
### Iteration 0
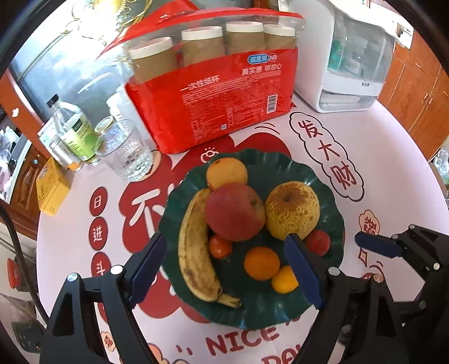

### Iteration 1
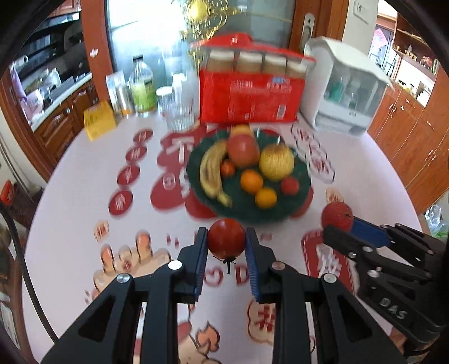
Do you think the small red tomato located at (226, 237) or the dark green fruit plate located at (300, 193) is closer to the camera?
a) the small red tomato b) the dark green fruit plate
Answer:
a
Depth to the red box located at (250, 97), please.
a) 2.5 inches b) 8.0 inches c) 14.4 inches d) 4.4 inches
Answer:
c
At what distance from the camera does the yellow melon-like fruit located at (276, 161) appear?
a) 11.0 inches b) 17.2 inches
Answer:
a
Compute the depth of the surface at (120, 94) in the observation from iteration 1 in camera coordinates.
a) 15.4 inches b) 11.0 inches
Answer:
a
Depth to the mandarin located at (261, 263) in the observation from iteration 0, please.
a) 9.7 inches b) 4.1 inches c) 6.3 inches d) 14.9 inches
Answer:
c
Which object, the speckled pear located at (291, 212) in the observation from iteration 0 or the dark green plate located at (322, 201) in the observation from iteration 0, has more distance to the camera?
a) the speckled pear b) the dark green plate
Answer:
b
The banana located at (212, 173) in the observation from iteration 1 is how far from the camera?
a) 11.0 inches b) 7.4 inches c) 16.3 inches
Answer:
a
